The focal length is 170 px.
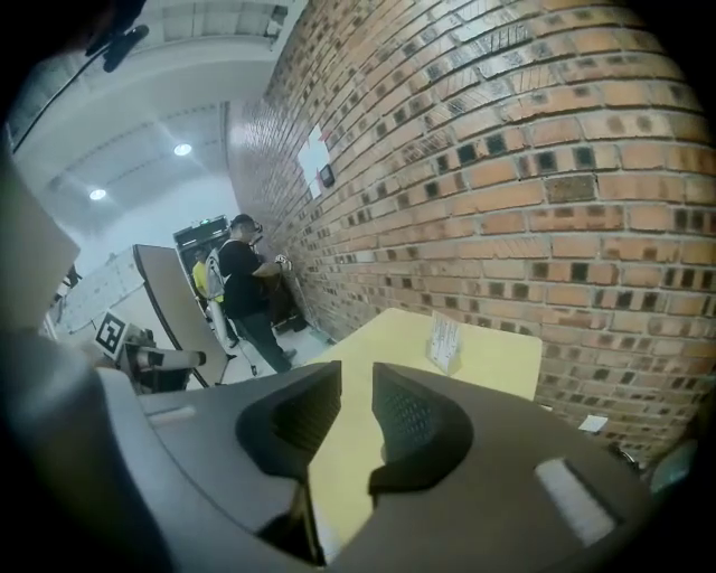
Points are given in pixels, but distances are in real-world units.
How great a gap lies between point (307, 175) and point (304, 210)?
0.258 metres

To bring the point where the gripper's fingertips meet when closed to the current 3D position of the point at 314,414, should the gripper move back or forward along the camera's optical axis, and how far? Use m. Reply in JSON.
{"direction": "back", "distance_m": 0.029}

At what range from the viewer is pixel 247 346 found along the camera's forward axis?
7.941ft

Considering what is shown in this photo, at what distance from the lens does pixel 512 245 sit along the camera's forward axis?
1.055ft

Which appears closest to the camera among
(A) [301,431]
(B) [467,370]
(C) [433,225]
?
(A) [301,431]

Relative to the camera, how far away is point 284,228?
5.107 feet

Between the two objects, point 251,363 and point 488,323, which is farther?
point 251,363

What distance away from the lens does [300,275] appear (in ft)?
5.779

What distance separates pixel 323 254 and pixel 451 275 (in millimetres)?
833

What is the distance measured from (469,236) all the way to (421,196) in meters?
0.184

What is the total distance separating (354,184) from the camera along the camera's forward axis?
640 millimetres

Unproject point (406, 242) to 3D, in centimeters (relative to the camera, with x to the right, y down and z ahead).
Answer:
(16.9, -13.9, 57.5)

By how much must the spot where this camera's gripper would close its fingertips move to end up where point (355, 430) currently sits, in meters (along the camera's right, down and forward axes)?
(-0.001, 0.276, 0.196)

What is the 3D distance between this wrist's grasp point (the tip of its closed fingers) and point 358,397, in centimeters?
37.4

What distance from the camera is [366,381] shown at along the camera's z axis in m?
0.433

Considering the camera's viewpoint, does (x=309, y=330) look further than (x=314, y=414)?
Yes

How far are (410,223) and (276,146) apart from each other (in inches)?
49.09

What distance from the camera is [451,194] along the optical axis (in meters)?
0.389

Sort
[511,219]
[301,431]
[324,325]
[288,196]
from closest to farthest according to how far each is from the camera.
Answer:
[301,431], [511,219], [288,196], [324,325]

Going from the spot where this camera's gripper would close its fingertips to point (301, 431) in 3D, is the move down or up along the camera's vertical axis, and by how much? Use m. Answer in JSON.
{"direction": "down", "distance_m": 0.022}

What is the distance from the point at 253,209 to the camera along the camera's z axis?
2575 mm

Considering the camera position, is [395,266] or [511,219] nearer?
[511,219]

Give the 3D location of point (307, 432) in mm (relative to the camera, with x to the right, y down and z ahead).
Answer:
(-27, 80, 69)

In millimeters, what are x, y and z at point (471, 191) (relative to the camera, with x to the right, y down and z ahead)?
(282, -225, 348)

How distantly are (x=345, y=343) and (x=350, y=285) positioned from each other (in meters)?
0.435

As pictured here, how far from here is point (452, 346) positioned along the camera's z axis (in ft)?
1.157

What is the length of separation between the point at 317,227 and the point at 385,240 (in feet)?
1.851
